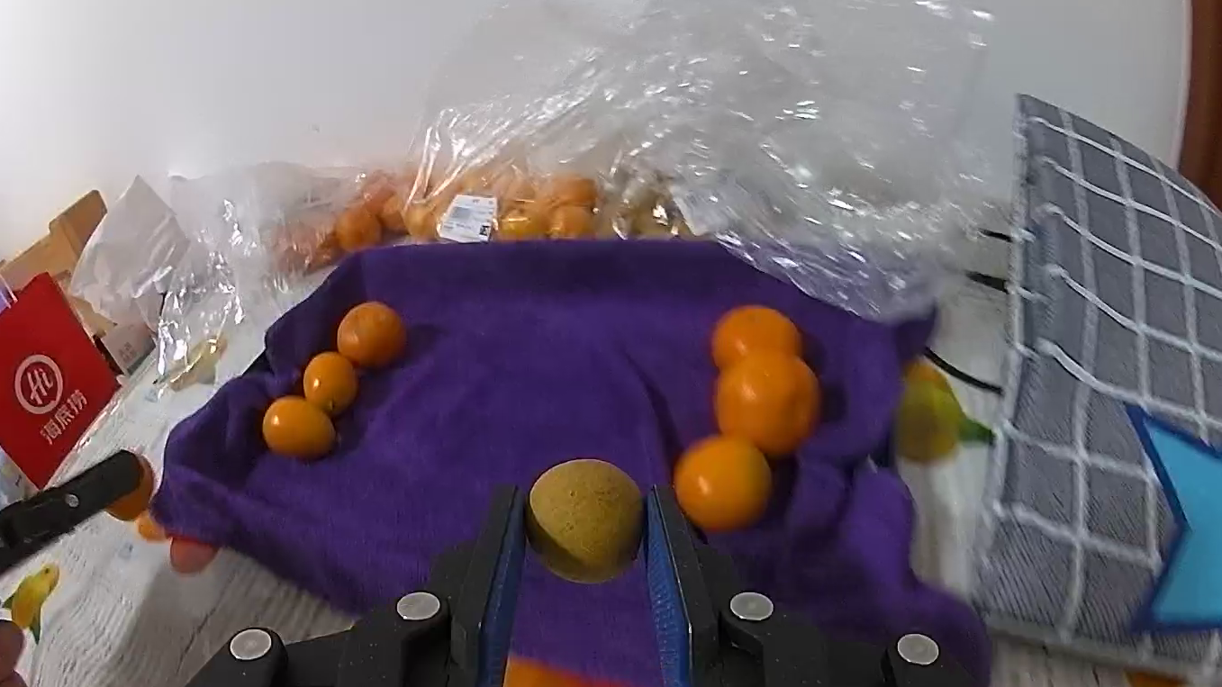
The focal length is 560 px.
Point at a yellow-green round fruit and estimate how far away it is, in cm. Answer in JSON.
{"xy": [583, 528], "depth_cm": 10.7}
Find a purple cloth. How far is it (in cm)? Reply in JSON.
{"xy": [538, 369], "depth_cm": 28.4}
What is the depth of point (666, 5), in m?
0.341
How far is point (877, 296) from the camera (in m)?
0.221
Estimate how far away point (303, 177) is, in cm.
42.6
